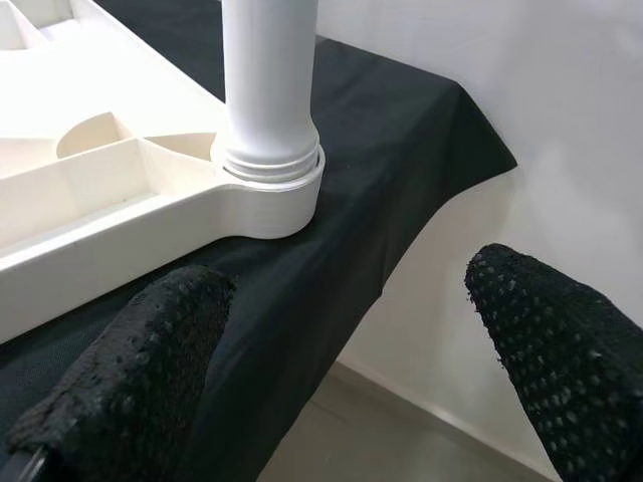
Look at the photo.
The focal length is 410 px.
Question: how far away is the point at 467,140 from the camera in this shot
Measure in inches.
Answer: 17.5

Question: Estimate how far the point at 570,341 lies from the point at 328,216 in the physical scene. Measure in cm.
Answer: 21.4

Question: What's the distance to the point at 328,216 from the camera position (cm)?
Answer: 27.6

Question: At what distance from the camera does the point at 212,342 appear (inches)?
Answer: 3.6

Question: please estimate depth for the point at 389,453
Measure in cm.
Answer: 81.6

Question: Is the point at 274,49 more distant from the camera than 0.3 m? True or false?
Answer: false

